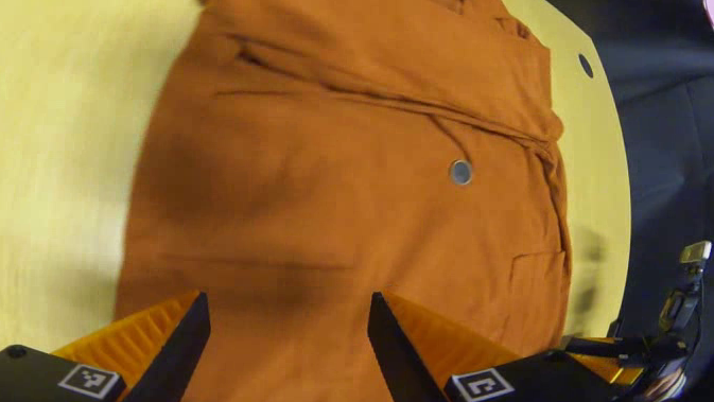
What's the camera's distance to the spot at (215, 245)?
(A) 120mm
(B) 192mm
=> (B) 192mm
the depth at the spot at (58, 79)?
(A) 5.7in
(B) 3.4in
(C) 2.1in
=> (A) 5.7in
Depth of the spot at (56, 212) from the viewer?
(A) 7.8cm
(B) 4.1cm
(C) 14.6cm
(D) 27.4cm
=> (C) 14.6cm
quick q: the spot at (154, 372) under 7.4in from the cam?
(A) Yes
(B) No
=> (A) Yes
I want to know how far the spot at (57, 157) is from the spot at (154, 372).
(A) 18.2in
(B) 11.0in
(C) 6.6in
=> (C) 6.6in
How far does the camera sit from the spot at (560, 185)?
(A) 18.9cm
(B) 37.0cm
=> (B) 37.0cm
